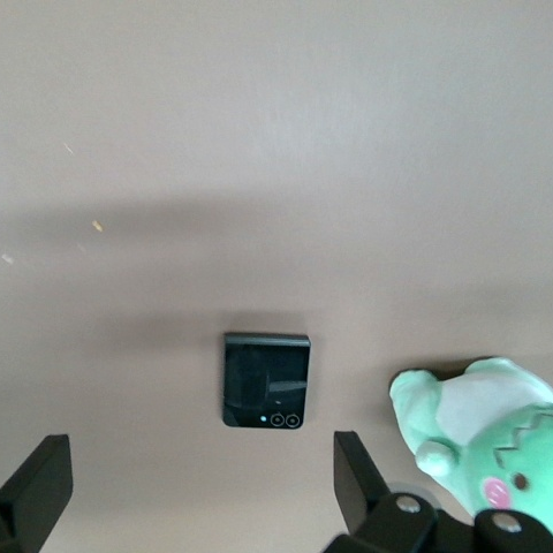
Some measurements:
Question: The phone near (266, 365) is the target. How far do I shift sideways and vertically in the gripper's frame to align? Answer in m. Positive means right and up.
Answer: [0.040, -0.033]

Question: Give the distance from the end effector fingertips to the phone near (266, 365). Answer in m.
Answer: 0.199

